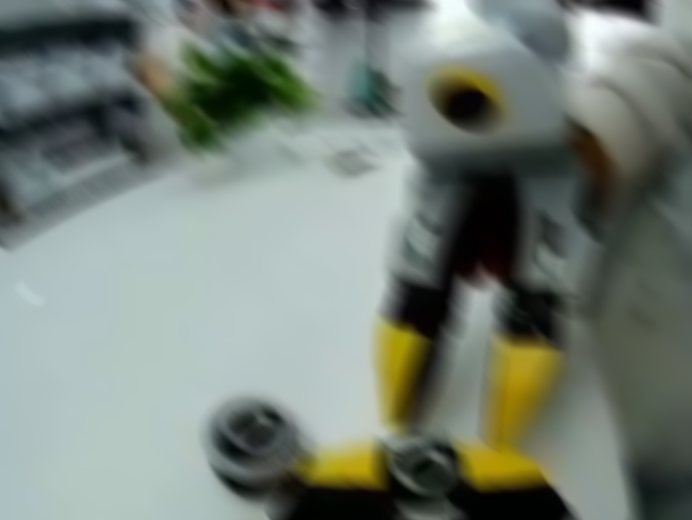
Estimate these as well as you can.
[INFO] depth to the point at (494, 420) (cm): 12
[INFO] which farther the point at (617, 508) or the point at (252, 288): point at (252, 288)
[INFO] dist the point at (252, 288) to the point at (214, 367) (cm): 10
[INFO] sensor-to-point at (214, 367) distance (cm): 20
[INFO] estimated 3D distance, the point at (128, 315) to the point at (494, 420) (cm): 29
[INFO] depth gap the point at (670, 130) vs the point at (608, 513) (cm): 8
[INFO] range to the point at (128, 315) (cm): 27
